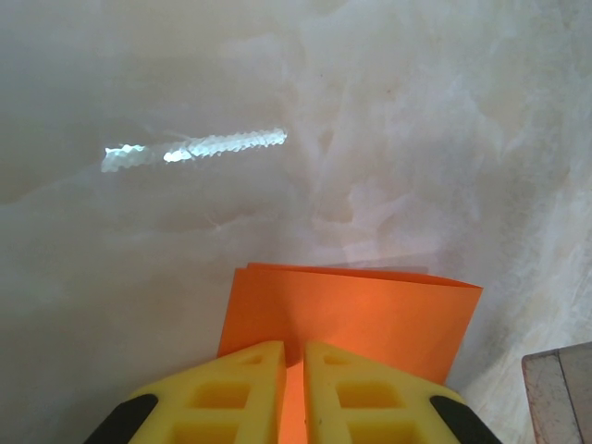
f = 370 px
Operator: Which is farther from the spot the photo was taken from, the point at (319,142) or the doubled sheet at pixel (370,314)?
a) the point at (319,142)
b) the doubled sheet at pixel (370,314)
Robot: b
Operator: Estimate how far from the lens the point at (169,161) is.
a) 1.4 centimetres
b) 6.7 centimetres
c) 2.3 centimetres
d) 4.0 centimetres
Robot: b
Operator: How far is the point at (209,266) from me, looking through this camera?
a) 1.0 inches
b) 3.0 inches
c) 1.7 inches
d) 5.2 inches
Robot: b
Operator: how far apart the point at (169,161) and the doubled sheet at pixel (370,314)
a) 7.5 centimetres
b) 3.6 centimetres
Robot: a
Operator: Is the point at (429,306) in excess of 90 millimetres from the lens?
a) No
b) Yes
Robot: b
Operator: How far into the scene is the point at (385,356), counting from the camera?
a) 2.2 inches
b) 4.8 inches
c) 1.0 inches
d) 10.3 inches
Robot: b
